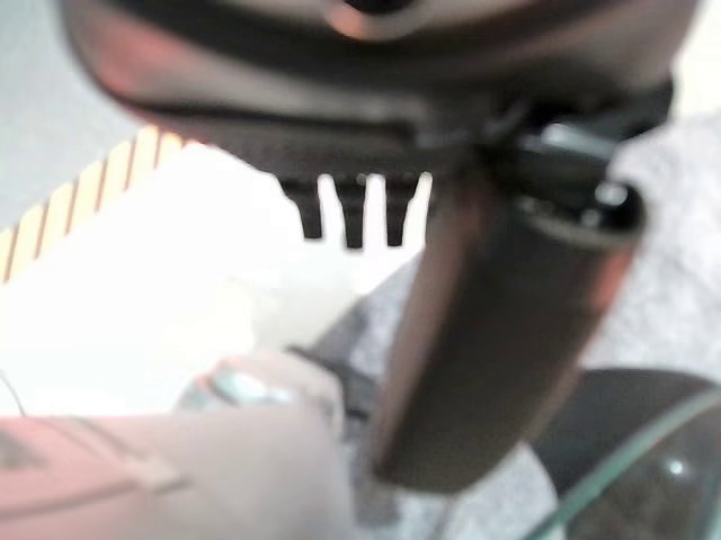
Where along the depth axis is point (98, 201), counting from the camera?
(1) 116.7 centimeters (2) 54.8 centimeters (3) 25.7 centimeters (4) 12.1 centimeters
2
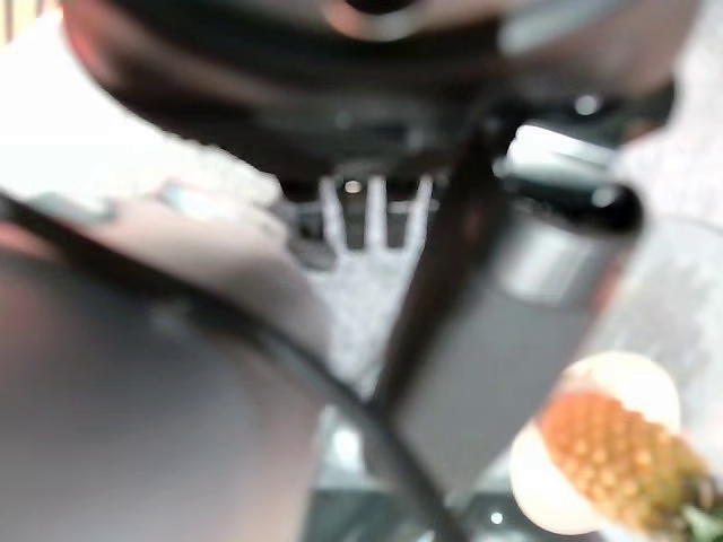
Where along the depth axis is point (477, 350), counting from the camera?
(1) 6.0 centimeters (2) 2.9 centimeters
1
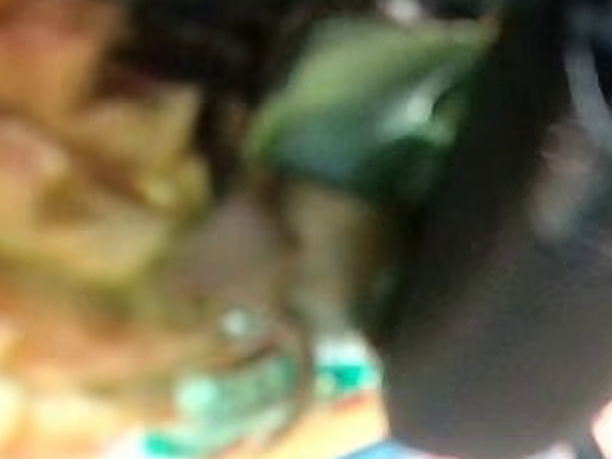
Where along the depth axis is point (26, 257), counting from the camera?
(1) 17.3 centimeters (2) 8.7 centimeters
2
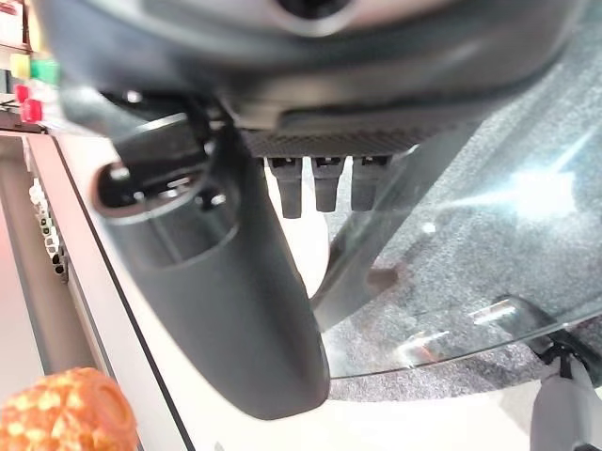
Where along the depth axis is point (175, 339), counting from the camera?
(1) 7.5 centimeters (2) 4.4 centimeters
1
